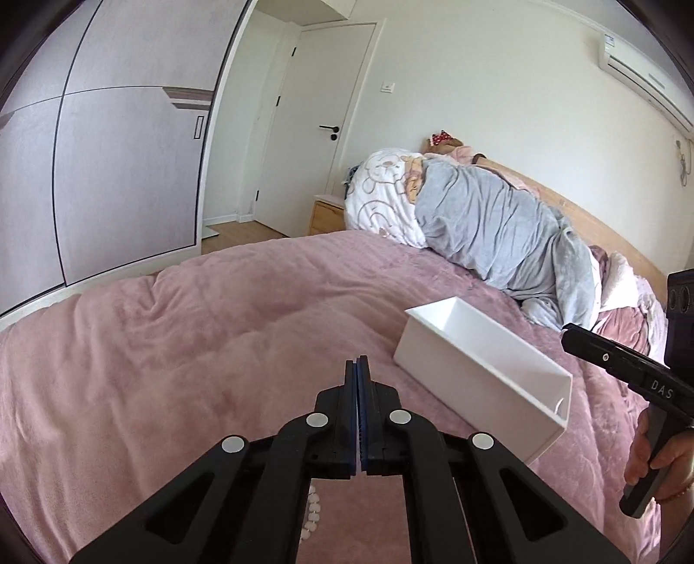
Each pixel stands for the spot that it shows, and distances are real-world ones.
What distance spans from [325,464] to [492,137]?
172.1cm

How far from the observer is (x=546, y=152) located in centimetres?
103.4

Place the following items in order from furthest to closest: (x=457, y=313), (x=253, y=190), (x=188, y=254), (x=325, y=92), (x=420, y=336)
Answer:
(x=253, y=190)
(x=325, y=92)
(x=188, y=254)
(x=457, y=313)
(x=420, y=336)

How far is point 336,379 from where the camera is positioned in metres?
0.340

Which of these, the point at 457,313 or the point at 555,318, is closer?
the point at 457,313

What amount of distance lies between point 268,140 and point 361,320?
231.0 cm

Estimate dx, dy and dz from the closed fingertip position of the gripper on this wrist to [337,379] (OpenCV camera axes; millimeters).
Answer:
(-16, 70, 211)

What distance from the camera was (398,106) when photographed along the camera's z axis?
4.630ft

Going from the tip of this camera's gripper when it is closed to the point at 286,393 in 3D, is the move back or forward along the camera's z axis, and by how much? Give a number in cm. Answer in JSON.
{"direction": "forward", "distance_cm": 16.8}

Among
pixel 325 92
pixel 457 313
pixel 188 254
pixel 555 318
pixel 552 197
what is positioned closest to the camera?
pixel 457 313

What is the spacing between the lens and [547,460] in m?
0.271

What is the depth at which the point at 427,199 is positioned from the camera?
0.889 meters

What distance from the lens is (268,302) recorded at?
416 mm

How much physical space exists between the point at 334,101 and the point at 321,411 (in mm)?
2186

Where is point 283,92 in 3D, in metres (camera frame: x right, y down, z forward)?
(-0.589, -1.858, 1.802)

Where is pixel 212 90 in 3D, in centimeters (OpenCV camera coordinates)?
(-77.0, -117.4, 100.2)

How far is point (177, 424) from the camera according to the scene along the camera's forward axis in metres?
0.208

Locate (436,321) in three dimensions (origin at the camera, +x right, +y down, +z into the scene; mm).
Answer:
(165, 42, 487)

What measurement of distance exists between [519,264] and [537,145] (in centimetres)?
89.7

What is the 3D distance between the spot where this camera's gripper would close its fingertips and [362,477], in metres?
0.186

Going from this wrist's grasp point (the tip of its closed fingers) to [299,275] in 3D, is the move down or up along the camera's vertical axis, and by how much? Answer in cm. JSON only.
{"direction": "up", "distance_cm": 8.1}

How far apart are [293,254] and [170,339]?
33.8 cm

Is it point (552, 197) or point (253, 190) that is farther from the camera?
point (253, 190)

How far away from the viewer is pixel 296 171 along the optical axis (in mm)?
2013

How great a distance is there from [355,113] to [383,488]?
2051 mm

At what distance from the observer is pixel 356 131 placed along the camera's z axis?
1.635m

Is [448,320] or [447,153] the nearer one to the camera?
[448,320]
